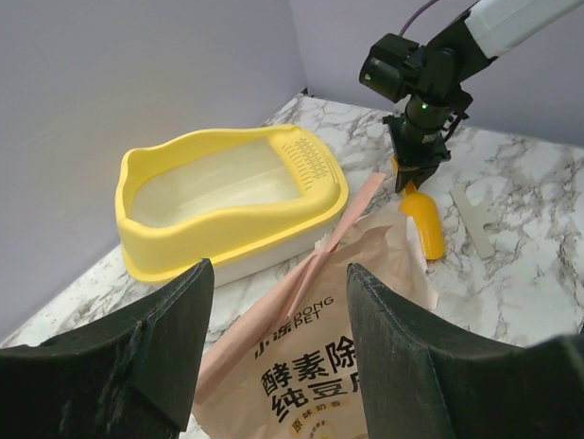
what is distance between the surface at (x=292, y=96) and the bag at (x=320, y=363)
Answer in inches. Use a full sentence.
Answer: The segment joining the surface at (x=292, y=96) and the bag at (x=320, y=363) has a length of 32.7 inches.
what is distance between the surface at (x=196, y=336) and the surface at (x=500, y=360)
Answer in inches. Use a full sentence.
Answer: The segment joining the surface at (x=196, y=336) and the surface at (x=500, y=360) has a length of 4.0 inches.
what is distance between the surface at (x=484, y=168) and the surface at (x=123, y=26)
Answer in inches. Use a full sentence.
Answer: The segment joining the surface at (x=484, y=168) and the surface at (x=123, y=26) has a length of 25.8 inches.
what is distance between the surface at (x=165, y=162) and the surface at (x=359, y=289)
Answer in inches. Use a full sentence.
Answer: The segment joining the surface at (x=165, y=162) and the surface at (x=359, y=289) has a length of 24.7 inches.
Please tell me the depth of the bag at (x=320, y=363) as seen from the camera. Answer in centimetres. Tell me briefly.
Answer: The bag at (x=320, y=363) is at a depth of 26.6 centimetres.
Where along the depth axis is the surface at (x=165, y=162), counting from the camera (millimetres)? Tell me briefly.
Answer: The depth of the surface at (x=165, y=162) is 680 millimetres.
